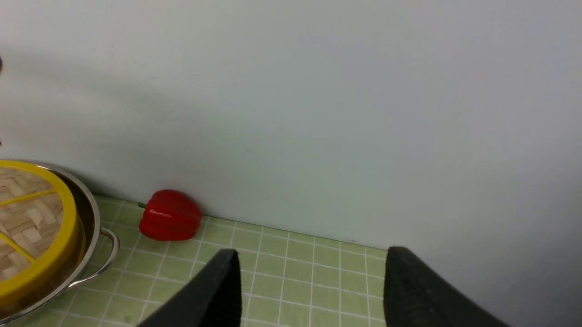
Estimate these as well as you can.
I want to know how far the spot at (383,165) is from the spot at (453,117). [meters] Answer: Close to 0.122 meters.
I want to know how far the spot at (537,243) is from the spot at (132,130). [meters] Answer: Close to 0.678 meters.
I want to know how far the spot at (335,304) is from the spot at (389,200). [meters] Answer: Close to 0.187 meters.
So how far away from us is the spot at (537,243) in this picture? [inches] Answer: 27.6 inches from the camera.
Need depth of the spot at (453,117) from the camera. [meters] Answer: It's roughly 0.535 meters from the lens.
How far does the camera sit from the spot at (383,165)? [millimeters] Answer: 609 millimeters or so.
